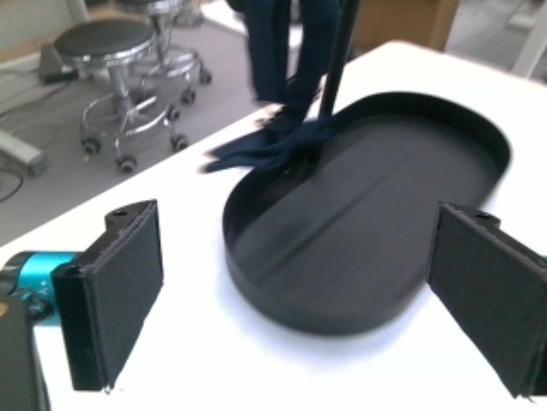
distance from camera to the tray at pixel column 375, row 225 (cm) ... 31
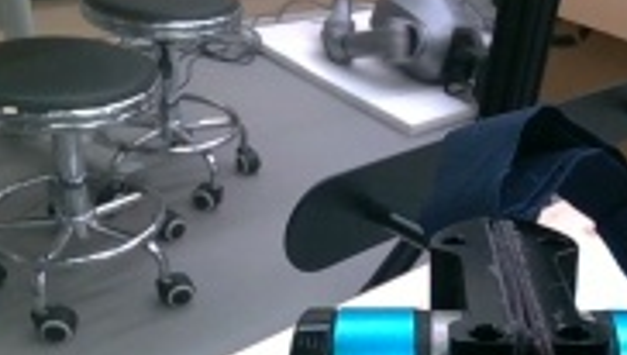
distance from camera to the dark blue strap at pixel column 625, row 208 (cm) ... 15
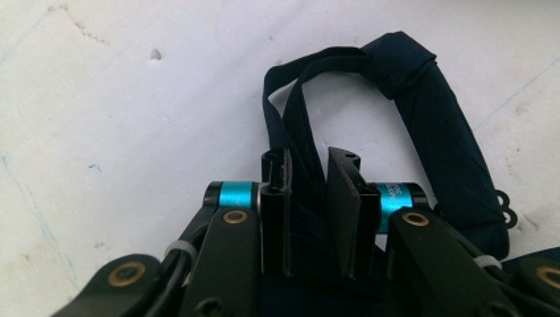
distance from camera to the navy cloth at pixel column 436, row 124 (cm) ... 10
